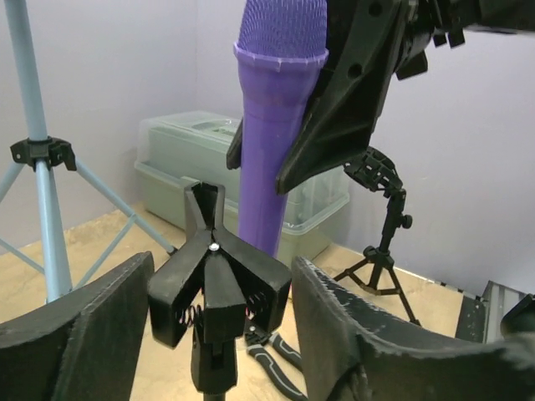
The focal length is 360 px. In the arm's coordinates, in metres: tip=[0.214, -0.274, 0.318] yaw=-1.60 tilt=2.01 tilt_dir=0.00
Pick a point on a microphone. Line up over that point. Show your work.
Microphone: at (280, 45)
Spot straight below the gripper: (221, 261)
Offset right in the image ≈ 0.022 m
Offset up in the image ≈ 0.064 m
Image right, in the arm's axes = (cos(yaw), sin(yaw)) = (cos(-1.60), sin(-1.60)) = (-0.029, -1.000)
Image up, in the arm's axes = (-sin(yaw), cos(yaw)) = (1.000, -0.029)
Move = offset right × image right + offset up × image up = 0.022 × (-0.029, -1.000) + 0.064 × (1.000, -0.029) = (0.063, -0.024) m
Target = tip + move = (0.214, -0.274) + (0.063, -0.024) = (0.277, -0.298) m
Distance to move = √(0.063² + (-0.024)²) = 0.067 m
Lined up before the move (within 0.02 m)? 0.067 ≥ 0.02, so no
